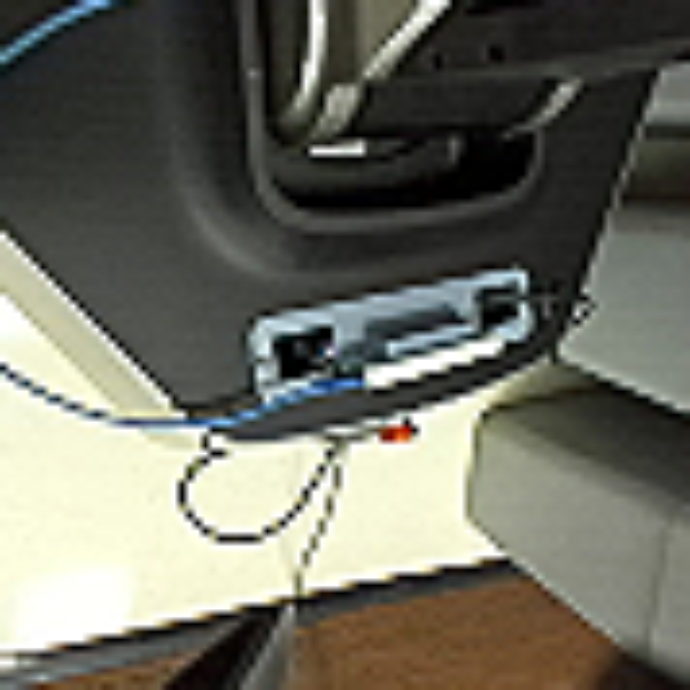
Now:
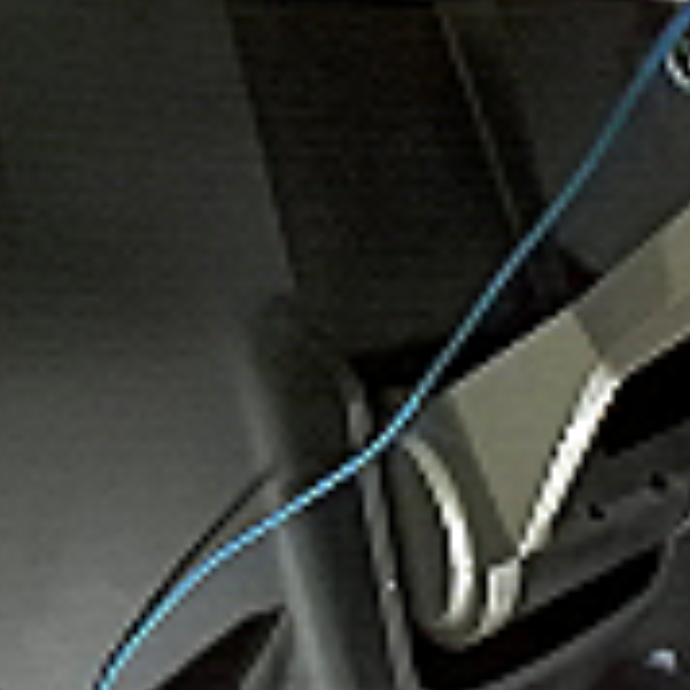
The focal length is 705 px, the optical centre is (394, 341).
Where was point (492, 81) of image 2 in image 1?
out of view
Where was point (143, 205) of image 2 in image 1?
out of view
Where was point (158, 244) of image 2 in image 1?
out of view
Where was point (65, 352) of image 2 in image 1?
out of view
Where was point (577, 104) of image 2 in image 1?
out of view
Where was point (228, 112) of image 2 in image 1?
out of view
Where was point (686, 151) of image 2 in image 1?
out of view
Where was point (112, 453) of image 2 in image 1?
out of view
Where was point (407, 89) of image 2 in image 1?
out of view
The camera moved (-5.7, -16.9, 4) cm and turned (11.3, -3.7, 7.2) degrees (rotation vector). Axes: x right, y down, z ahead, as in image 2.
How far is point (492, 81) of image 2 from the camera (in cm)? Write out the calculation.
In image 1: out of view, so can't triangulate
Depth by eye ≈ 48.0 cm
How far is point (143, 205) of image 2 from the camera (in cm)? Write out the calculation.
In image 1: out of view, so can't triangulate
Depth by eye ≈ 33.6 cm
